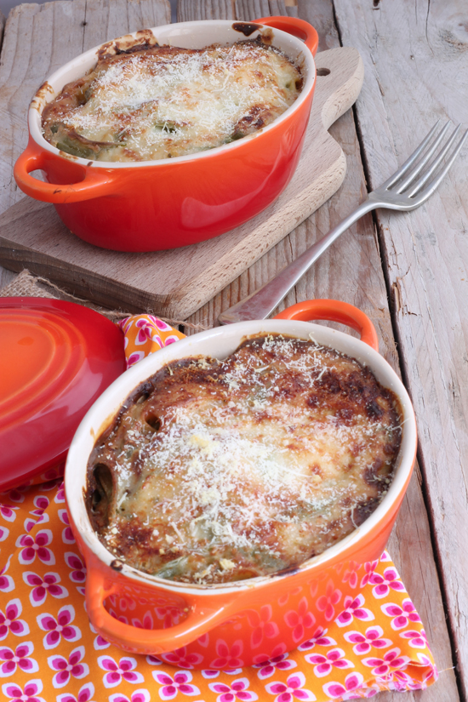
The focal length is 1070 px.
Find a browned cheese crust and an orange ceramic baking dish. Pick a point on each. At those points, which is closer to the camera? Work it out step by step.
Browned cheese crust: at (244, 463), depth ≈ 41.9 cm
Orange ceramic baking dish: at (251, 599), depth ≈ 37.4 cm
Depths: 37.4 < 41.9
Answer: orange ceramic baking dish
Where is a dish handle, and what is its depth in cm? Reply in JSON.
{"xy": [152, 636], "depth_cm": 36.3}
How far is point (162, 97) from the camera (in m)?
0.606
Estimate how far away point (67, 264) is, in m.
0.610
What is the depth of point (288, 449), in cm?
42.5
